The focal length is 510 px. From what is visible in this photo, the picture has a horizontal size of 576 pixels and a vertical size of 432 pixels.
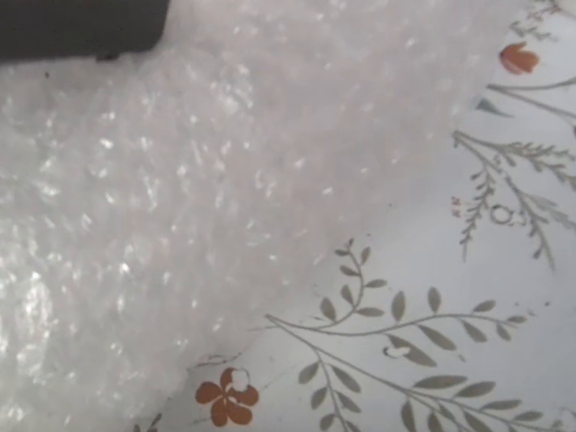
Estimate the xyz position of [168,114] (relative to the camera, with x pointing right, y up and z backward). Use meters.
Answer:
(-0.024, 0.019, -0.105)

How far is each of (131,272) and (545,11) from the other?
0.176 m

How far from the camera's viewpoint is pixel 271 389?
6.09 inches

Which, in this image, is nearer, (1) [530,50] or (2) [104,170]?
(2) [104,170]

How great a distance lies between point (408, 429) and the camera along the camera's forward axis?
0.155m

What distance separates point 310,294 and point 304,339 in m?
0.014

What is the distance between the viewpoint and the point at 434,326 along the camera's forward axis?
169 mm

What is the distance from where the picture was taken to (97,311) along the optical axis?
0.314 feet

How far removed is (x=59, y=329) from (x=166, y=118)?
4.5 cm

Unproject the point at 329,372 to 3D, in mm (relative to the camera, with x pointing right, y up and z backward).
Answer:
(11, -43, -159)

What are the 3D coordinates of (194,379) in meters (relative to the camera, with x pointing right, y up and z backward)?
(-0.028, -0.046, -0.153)

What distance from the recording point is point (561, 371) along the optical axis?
167 mm

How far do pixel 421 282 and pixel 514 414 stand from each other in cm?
4.0

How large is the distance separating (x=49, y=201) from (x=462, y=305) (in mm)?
126

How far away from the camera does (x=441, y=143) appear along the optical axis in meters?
0.194

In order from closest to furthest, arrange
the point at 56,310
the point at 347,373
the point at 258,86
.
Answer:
the point at 56,310, the point at 258,86, the point at 347,373

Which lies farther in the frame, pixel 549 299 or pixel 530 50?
pixel 530 50

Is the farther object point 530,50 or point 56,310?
point 530,50

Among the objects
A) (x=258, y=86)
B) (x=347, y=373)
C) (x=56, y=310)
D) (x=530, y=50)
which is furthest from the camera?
(x=530, y=50)

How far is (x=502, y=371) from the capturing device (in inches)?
6.50

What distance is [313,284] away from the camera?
0.170 metres

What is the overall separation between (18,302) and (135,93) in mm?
45

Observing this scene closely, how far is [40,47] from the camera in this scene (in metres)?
0.083
